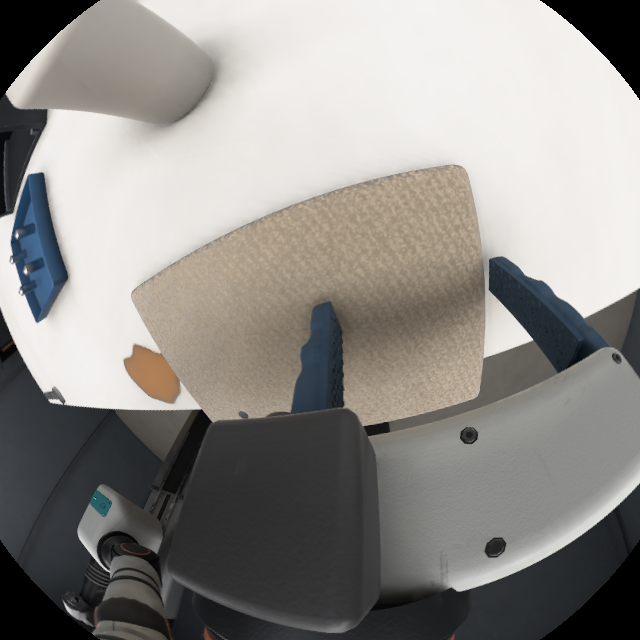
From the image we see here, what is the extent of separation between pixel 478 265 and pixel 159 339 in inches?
9.46

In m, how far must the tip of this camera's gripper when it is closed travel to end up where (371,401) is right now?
0.078

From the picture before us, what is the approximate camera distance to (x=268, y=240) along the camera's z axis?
122 millimetres

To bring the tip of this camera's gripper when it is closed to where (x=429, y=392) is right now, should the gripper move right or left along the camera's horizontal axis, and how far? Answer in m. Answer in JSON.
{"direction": "right", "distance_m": 0.074}

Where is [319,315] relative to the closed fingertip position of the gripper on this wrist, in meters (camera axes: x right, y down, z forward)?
(-0.011, 0.000, -0.015)

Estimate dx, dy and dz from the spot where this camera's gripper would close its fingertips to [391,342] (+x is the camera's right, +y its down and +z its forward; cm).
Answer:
(3.5, 1.7, 0.7)

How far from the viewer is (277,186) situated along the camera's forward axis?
120 mm

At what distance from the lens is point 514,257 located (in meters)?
0.119

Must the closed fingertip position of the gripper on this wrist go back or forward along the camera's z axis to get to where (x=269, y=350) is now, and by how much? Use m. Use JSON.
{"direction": "forward", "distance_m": 0.020}

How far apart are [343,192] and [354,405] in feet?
0.485

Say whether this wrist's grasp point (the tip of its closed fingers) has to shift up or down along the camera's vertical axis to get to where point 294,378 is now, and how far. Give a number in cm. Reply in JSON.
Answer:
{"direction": "down", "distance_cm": 4.5}

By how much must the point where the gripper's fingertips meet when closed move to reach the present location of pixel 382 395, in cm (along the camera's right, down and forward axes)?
(3.6, 5.9, 2.9)

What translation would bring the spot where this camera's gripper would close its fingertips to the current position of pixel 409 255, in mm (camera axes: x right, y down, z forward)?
(38, -32, -19)

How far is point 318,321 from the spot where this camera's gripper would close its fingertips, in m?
0.022

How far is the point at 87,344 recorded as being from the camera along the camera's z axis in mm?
214

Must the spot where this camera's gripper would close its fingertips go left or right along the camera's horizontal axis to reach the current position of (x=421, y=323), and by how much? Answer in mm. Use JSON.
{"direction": "right", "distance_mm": 52}

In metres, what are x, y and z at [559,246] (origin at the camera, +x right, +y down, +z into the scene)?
(0.185, -0.057, 0.106)

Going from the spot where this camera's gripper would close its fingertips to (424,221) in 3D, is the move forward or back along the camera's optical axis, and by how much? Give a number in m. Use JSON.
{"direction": "back", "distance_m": 0.029}

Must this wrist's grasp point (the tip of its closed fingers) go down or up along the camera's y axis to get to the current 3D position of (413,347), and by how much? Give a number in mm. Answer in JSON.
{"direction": "down", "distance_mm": 21}

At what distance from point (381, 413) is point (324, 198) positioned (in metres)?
0.160
